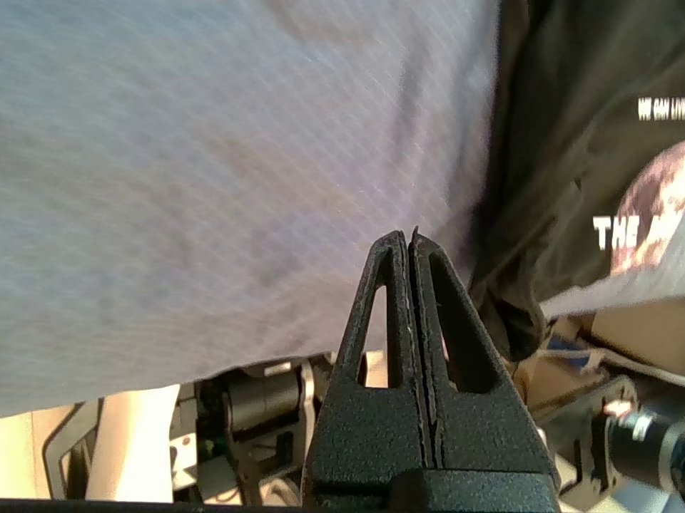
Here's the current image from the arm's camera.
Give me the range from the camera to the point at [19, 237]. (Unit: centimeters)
15.8 centimeters

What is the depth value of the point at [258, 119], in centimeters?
18.2 centimeters

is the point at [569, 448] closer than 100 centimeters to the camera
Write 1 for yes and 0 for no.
1

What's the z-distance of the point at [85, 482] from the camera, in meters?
0.601 meters

